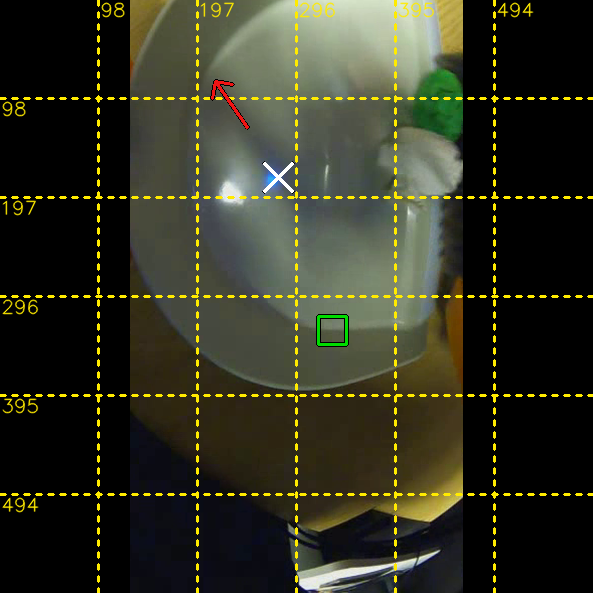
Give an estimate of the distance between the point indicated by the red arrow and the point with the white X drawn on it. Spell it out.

six centimetres

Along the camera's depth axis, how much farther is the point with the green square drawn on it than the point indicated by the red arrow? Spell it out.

five centimetres

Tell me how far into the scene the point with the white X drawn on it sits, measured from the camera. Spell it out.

fourteen centimetres

